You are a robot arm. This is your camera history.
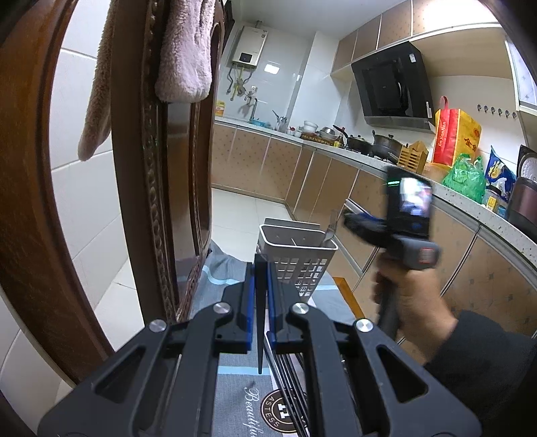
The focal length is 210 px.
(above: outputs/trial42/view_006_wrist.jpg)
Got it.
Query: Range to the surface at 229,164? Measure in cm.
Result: 224
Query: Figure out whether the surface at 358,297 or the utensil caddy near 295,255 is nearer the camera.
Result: utensil caddy near 295,255
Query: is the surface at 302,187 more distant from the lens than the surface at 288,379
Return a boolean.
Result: True
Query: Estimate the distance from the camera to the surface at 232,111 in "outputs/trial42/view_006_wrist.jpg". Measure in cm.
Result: 244
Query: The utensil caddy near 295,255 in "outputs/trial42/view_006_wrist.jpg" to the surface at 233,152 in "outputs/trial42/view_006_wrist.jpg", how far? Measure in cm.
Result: 203
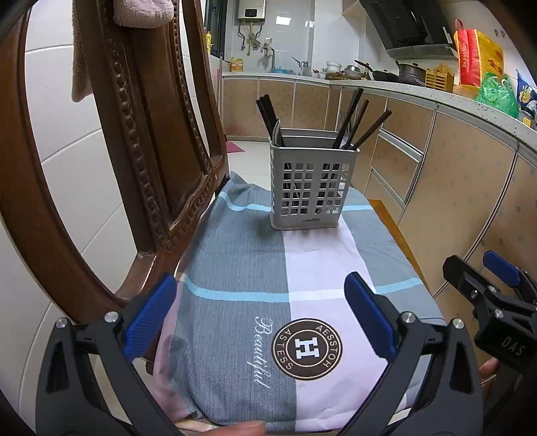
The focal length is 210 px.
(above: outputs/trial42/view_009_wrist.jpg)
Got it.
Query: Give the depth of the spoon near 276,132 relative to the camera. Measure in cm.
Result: 29
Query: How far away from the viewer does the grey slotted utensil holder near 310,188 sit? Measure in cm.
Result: 33
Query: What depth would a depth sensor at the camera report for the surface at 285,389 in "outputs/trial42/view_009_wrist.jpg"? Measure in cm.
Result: 16
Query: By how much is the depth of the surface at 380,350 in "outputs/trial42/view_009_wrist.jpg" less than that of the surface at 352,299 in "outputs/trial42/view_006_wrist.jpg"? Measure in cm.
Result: 41
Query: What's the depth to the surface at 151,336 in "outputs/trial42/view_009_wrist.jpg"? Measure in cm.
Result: 7
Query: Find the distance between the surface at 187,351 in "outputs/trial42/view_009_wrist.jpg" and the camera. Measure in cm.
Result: 18
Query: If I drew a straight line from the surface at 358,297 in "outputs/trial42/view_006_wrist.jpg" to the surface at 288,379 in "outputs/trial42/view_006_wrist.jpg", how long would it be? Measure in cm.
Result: 78
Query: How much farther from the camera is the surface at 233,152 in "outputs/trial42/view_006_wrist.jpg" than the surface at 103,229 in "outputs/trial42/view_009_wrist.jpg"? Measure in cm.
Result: 162
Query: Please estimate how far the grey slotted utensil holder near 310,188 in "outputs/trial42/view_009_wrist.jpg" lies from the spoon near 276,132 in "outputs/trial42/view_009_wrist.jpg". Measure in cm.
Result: 11
